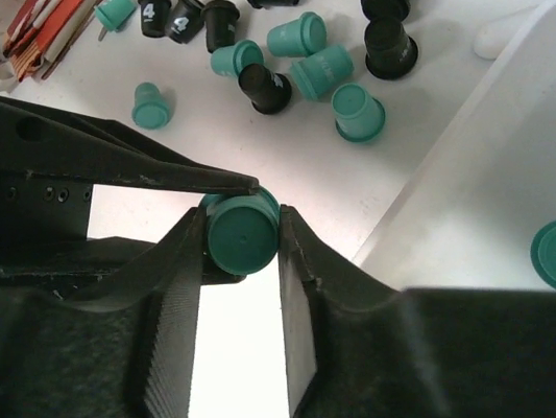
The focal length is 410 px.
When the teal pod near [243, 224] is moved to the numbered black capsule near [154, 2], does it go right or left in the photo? left
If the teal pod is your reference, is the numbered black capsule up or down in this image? up
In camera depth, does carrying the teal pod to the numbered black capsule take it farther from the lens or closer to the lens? farther
